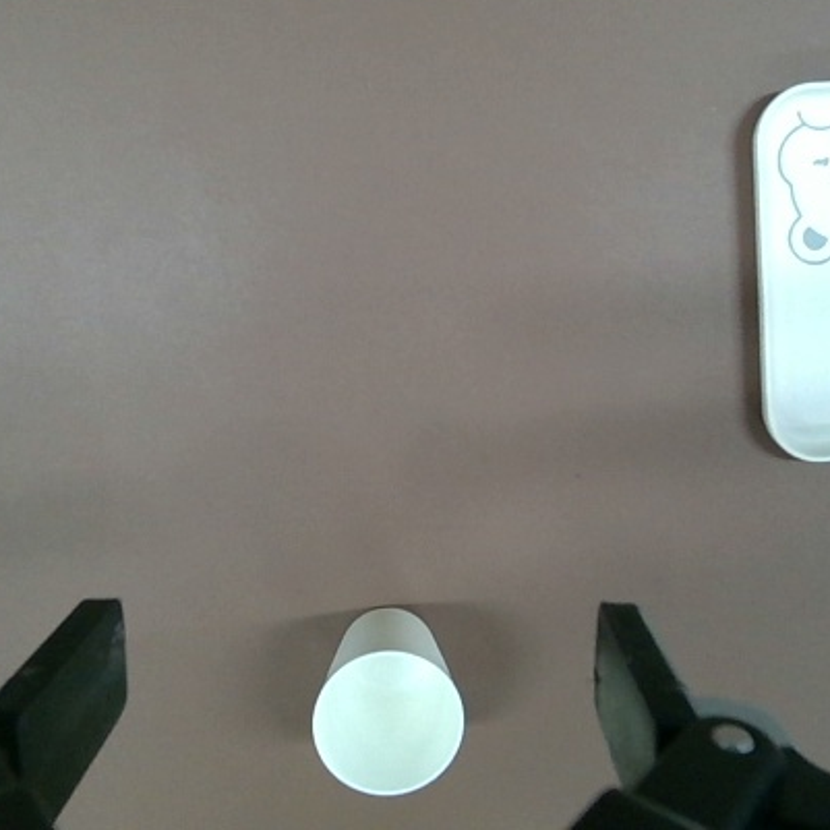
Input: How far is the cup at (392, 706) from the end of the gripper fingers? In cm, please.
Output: 27.9cm.
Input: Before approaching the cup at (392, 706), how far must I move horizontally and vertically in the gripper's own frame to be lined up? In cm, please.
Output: Right 0.1cm and down 14.8cm.
